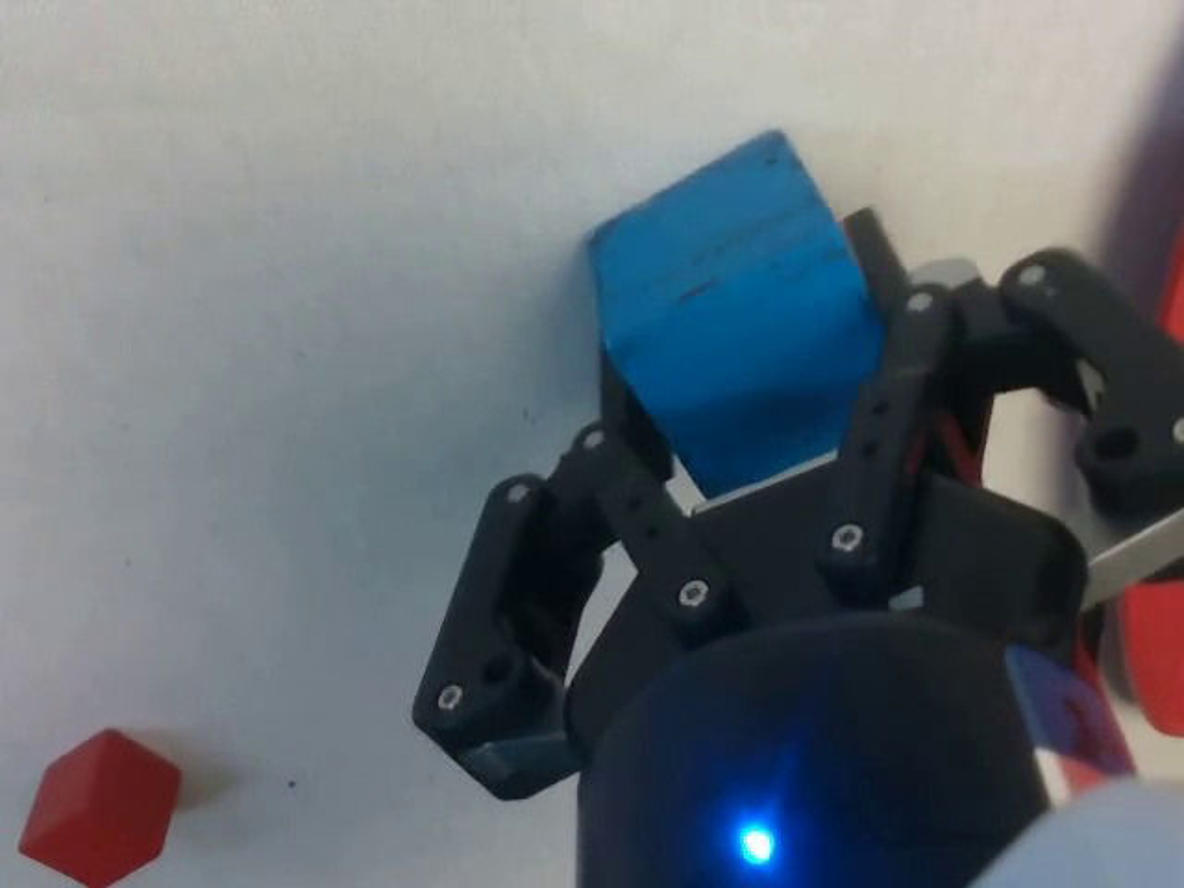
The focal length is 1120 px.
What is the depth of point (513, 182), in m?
0.249
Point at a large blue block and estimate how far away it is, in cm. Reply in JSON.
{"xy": [722, 378], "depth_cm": 21.4}
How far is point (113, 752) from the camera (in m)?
0.332
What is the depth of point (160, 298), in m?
0.257
